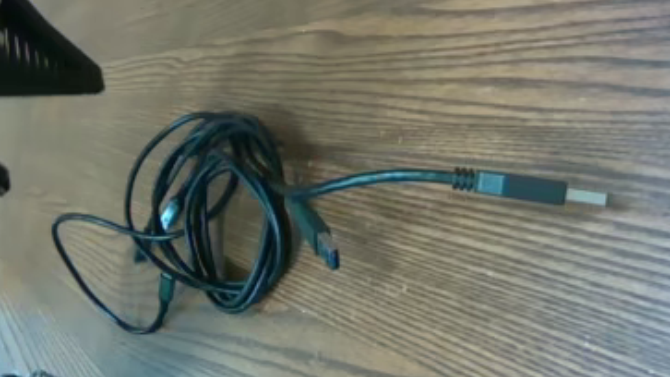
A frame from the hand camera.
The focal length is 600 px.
**I need to know which is nearer the camera, point <56, 133> or point <648, 243>. Answer in a sentence.**
Of point <56, 133> and point <648, 243>, the one in front from the camera's view is point <648, 243>.

**Give me the range from the camera to point <292, 346>. Answer in a sentence.**
The camera's distance to point <292, 346> comes out to 0.319 meters.

**How far is point <381, 274> from me, looking through this camera? Answer in a sentence.**
The distance from the camera to point <381, 274> is 0.285 meters.

**Please determine how far apart point <381, 274> and point <292, 346> are. Answer in a sentence.**
The real-world distance between point <381, 274> and point <292, 346> is approximately 0.071 meters.

**How far from the camera would you say point <246, 97> is? Answer in a sentence.**
Point <246, 97> lies at roughly 0.404 meters from the camera.

**Compare the depth of point <183, 263> and point <613, 237>; which is closer to the camera? Answer in a sentence.**
From the camera's viewpoint, the closer of point <183, 263> and point <613, 237> is point <613, 237>.

**distance from point <246, 97> to point <183, 263>? Answer in a sentence.**
In the real scene, point <246, 97> and point <183, 263> are separated by 0.121 meters, point to point.

